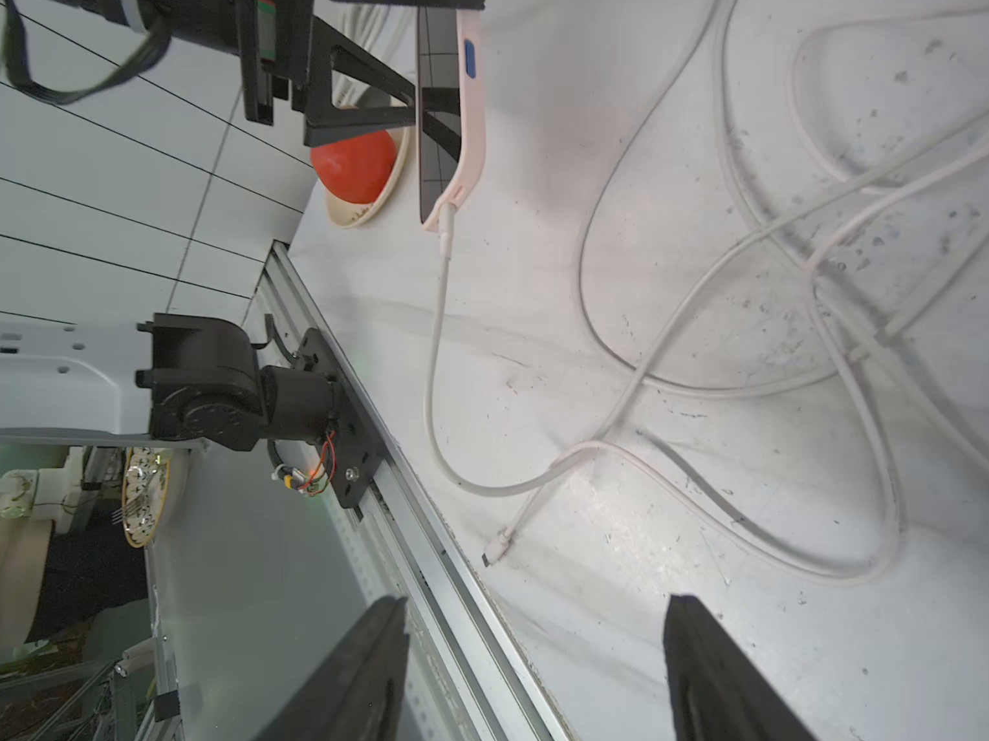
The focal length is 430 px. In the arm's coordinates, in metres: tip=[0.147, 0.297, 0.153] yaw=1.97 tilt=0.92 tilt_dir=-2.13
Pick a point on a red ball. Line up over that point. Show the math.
Red ball: at (353, 164)
Going straight down, the gripper lands at: (718, 551)
Offset right in the image ≈ -0.288 m
Offset up in the image ≈ 0.300 m
Image right, in the arm's axes = (cos(yaw), sin(yaw)) = (cos(1.97), sin(1.97)) = (-0.389, 0.921)
Image up, in the arm's axes = (-sin(yaw), cos(yaw)) = (-0.921, -0.389)
Move = offset right · image right + offset up · image up = -0.288 · (-0.389, 0.921) + 0.300 · (-0.921, -0.389) = (-0.164, -0.382) m
Target = tip + move = (0.147, 0.297) + (-0.164, -0.382) = (-0.017, -0.085) m
Distance to move = √((-0.164)² + (-0.382)²) = 0.416 m
Lined up before the move (within 0.02 m)? 0.416 ≥ 0.02, so no
